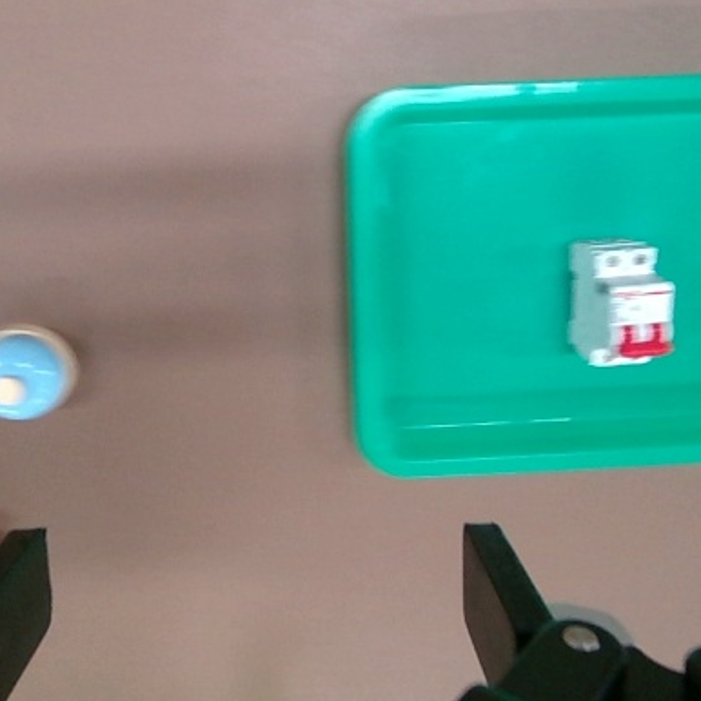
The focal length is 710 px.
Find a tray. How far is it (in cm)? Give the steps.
Location: (587, 453)
Edge pixels: (607, 78), (625, 465)
Size in the image = √((625 - 607)² + (465 - 78)²) = 387 px
Actual size ≈ 26.7 cm
Depth = focal length × actual size / size in the image = 710 × 26.7 / 387 = 49.0 cm
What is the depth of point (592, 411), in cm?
51.0
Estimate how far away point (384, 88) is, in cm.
44.9
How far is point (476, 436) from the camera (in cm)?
50.5
